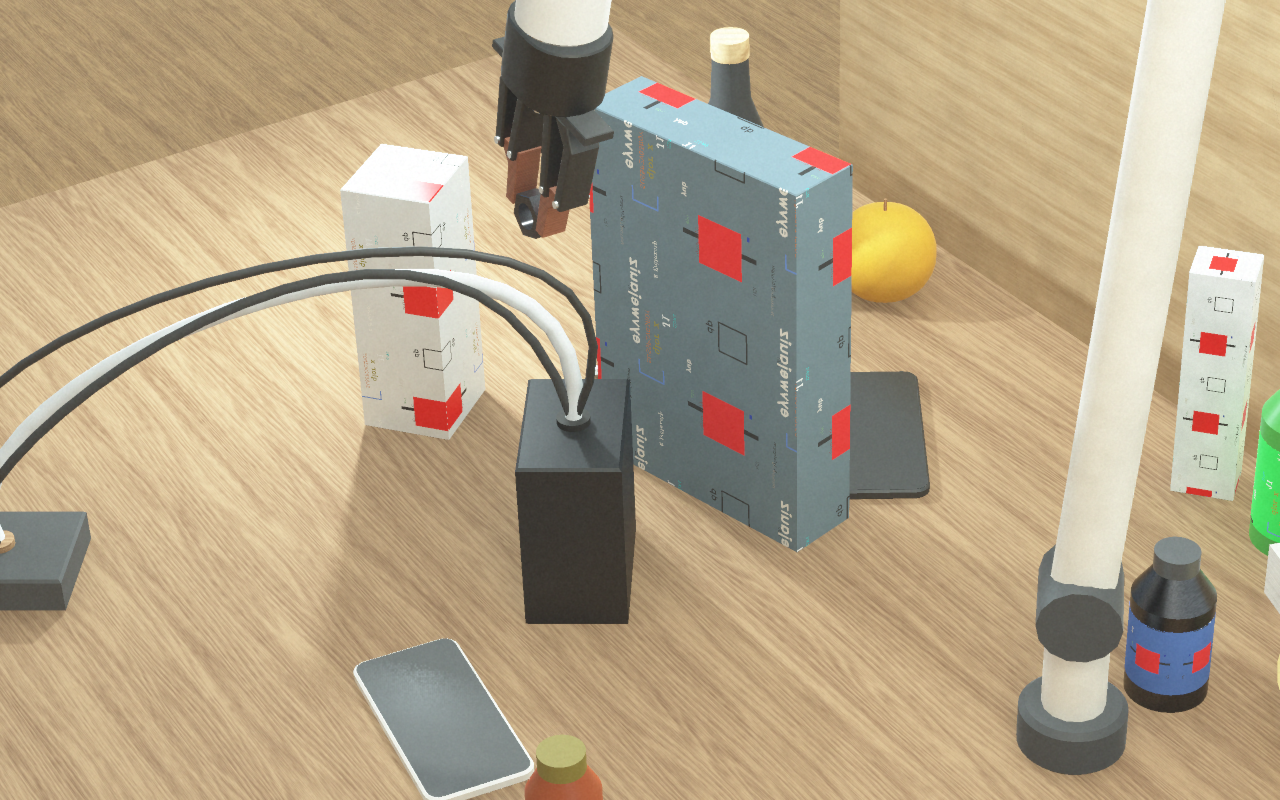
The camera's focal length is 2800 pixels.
[request] Which has more distance from the camera: point (571,150) or point (945,73)?
a) point (571,150)
b) point (945,73)
[reply] b
[request] distance the bottle at (1170,630) and the phone at (443,722)
a) 1.6 ft
b) 1.0 ft
c) 2.5 ft
d) 0.6 ft
[reply] a
[request] Report the depth value at the bottle at (1170,630).
a) 3.9 ft
b) 5.9 ft
c) 13.4 ft
d) 8.9 ft
[reply] b
